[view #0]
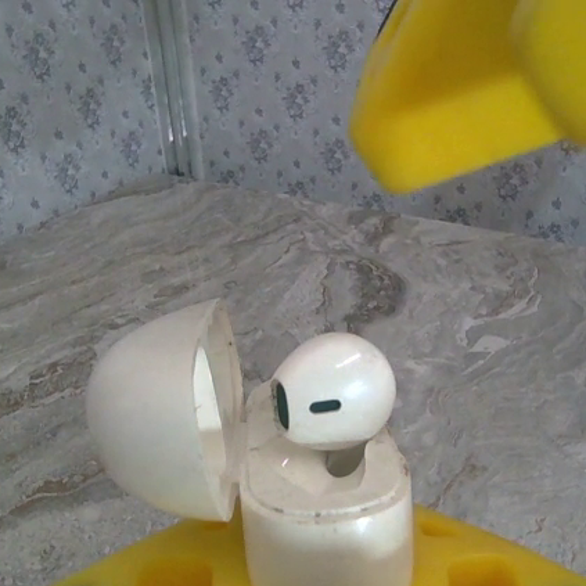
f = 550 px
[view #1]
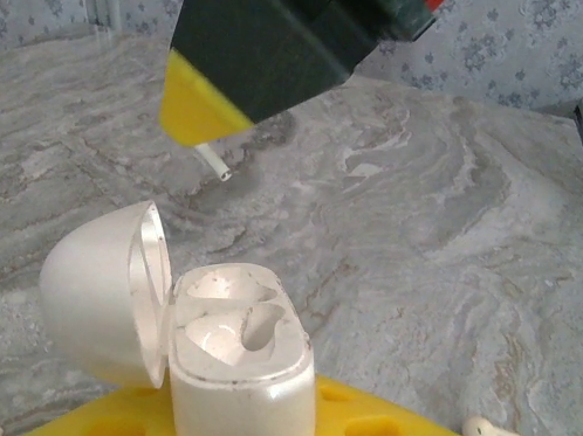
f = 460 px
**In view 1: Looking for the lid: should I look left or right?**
left

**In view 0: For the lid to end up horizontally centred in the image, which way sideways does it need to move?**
right

